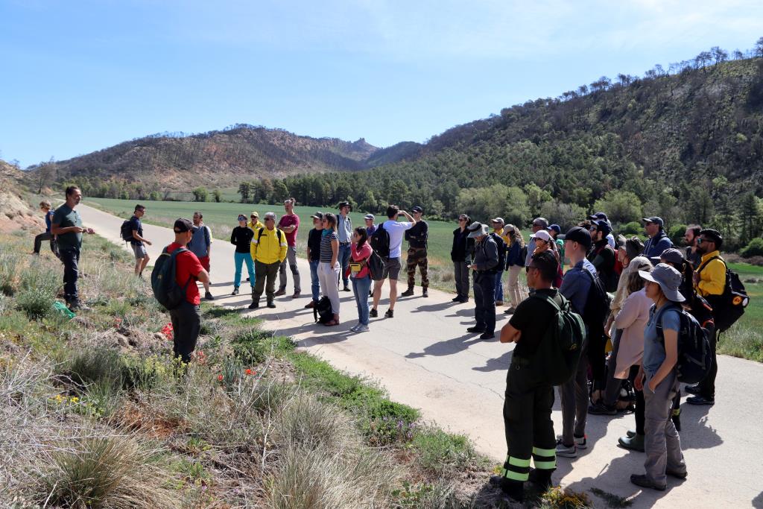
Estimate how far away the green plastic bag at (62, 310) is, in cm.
747.7
